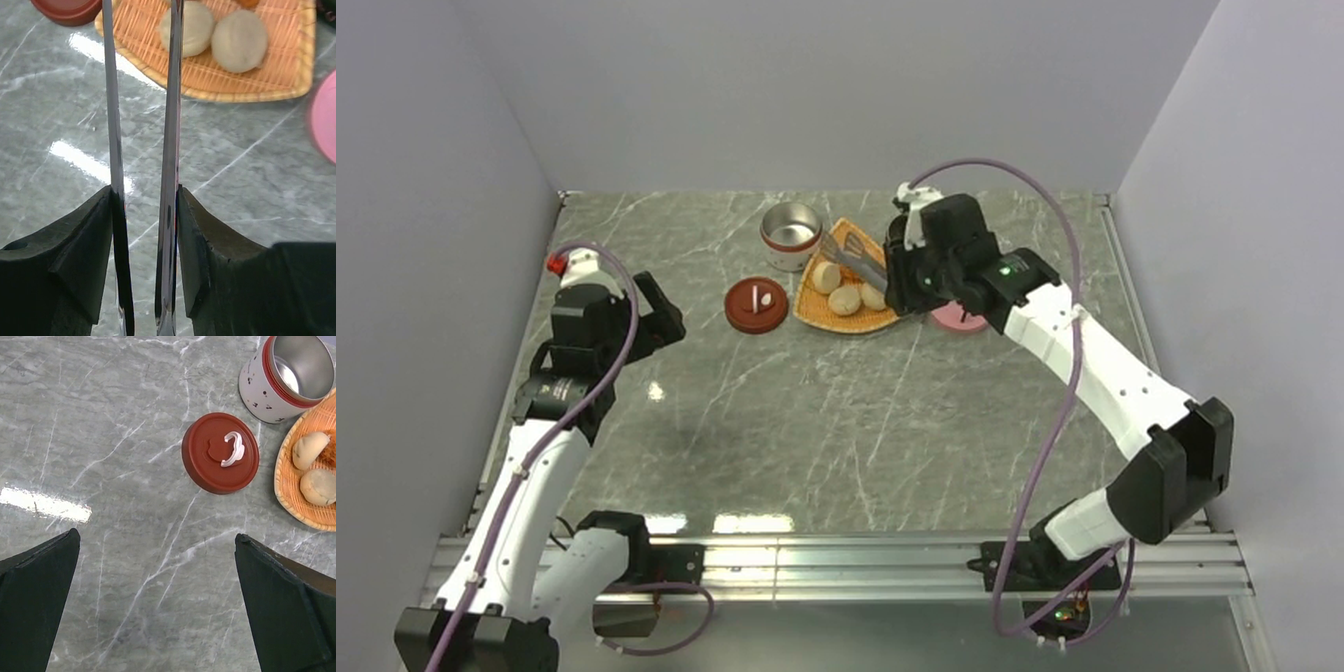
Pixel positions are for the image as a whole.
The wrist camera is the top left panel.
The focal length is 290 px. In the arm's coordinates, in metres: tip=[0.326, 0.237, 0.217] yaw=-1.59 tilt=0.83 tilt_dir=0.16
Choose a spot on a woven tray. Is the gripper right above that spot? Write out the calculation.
Woven tray: at (282, 62)
Going straight down, the gripper lands at: (184, 161)
Offset right in the image ≈ 0.104 m
Offset up in the image ≈ 0.105 m
Image right, in the arm's axes = (cos(yaw), sin(yaw)) = (cos(-1.59), sin(-1.59)) = (-0.019, -1.000)
Image up, in the arm's axes = (-sin(yaw), cos(yaw)) = (1.000, -0.019)
Move = offset right × image right + offset up × image up = 0.104 × (-0.019, -1.000) + 0.105 × (1.000, -0.019) = (0.103, -0.106) m
Target = tip + move = (0.326, 0.237) + (0.103, -0.106) = (0.429, 0.131) m
Distance to move = √(0.103² + (-0.106)²) = 0.148 m
Lined up (within 0.02 m)? 0.148 ≥ 0.02, so no
